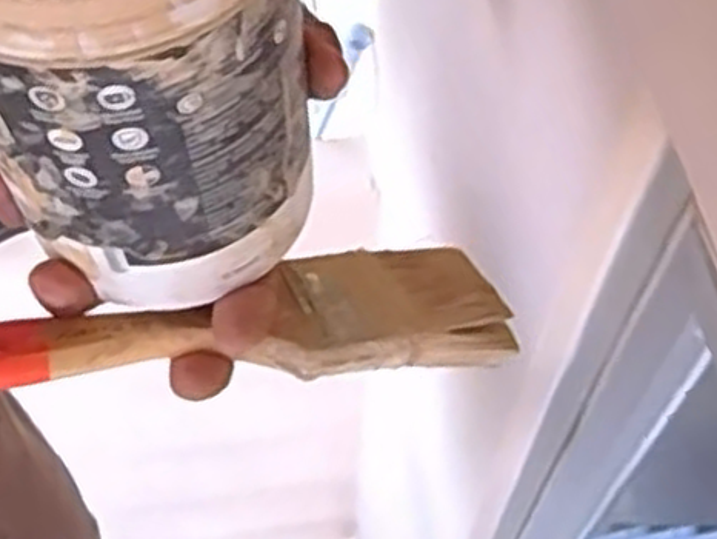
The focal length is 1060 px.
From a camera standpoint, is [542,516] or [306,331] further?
[542,516]

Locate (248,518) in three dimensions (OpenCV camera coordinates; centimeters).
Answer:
(-22.4, 50.6, 215.9)

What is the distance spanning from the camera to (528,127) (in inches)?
25.82

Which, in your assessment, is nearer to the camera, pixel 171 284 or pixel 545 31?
pixel 171 284

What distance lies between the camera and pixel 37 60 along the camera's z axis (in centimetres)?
25.5

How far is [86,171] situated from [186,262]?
0.055 metres

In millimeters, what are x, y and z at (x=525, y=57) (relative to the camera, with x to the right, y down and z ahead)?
(99, -126, 632)

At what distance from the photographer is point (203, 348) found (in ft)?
1.196

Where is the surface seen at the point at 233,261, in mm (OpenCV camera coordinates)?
(-41, -3, 348)

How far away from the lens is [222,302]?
0.353 m

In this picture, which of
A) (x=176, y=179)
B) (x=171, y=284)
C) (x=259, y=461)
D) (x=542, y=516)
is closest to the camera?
(x=176, y=179)

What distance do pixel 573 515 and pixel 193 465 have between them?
4.057 feet

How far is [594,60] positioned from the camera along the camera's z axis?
0.528 metres

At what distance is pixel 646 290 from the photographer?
21.16 inches

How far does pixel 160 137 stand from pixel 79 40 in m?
0.042

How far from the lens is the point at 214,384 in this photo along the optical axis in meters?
0.363

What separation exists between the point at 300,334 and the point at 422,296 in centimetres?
5.0

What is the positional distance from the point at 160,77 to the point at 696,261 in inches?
11.52

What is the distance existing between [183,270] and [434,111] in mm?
551

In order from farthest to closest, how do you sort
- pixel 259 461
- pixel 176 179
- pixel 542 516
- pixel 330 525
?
1. pixel 330 525
2. pixel 259 461
3. pixel 542 516
4. pixel 176 179

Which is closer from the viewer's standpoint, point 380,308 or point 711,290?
point 380,308

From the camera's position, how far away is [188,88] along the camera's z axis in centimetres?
27.3

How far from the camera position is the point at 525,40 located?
0.625 metres
